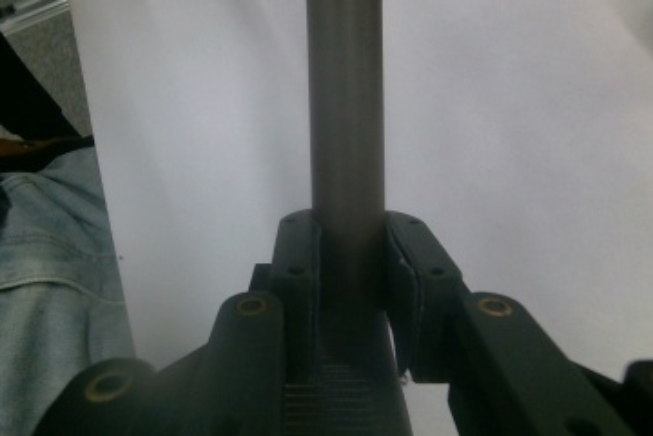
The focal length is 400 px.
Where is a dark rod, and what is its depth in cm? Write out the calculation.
Location: (343, 20)
Opposite edges: (313, 155), (383, 153)
Span in the image = √((383 − 313)² + (155 − 153)²) = 70 px
Real span ≈ 1.5 cm
Distance from the camera = focal length × real span ÷ span in the image = 400 × 1.5 ÷ 70 = 8.6 cm
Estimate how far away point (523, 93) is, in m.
0.200
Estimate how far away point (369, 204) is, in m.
0.083
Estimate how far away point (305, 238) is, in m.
0.079
